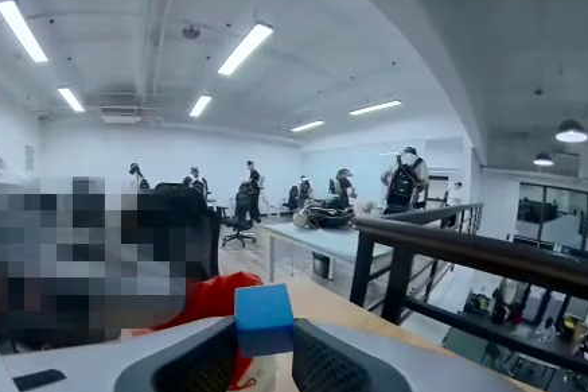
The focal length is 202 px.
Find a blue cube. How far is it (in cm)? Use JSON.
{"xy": [264, 317], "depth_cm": 8.2}
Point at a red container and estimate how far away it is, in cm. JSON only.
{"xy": [201, 296], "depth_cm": 31.9}
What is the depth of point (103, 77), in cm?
292.9
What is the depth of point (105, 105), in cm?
360.4
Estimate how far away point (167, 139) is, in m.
4.77
